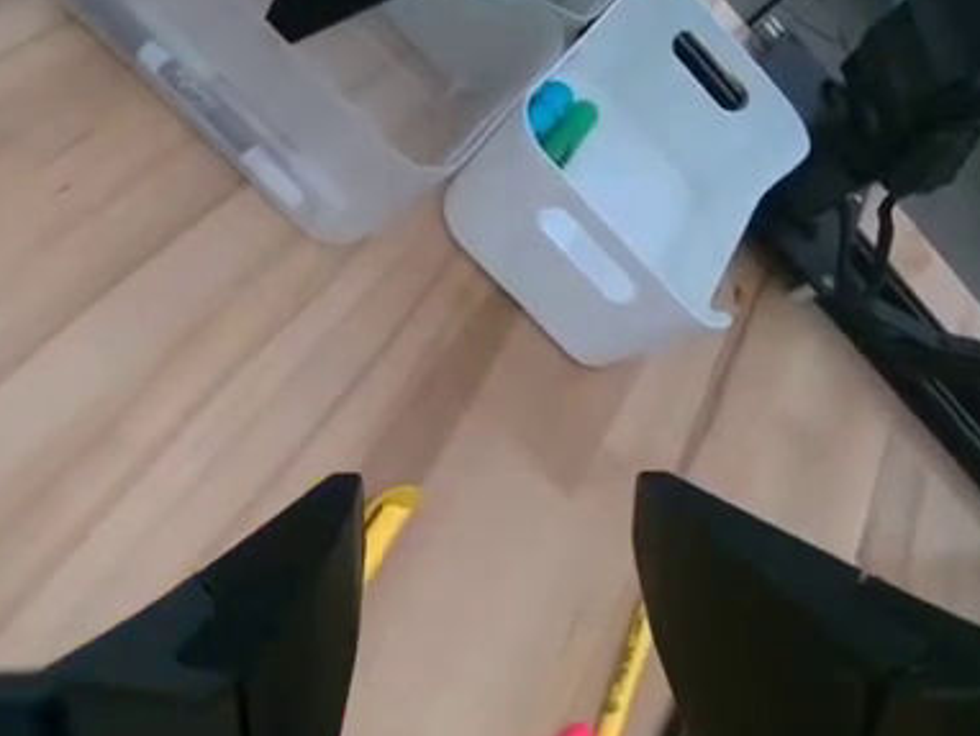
What's the depth of the thin yellow marker located at x=632, y=655 in this frame?
Answer:
approximately 377 mm
In the wrist camera's image, what's the vertical gap between the thin yellow marker located at x=632, y=655 and the gripper's pointing direction?
Answer:
down: 194 mm
How far do the arm's fingertips sit from the white bin located at x=604, y=237?
Answer:
approximately 267 mm
What's the left-right separation from the fingertips to the thin yellow marker located at x=632, y=655?
Answer:
right: 81 mm
